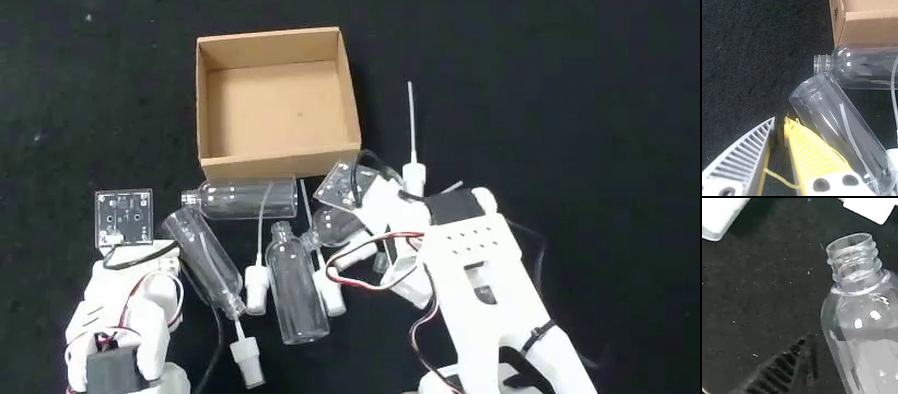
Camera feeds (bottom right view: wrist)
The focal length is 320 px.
Euclidean pixel 819,220–the black bench at 744,299: 5.4 cm
sensor-to-pixel 740,318 distance: 16.7 cm
distance camera to the black bench at 744,299: 16.2 cm
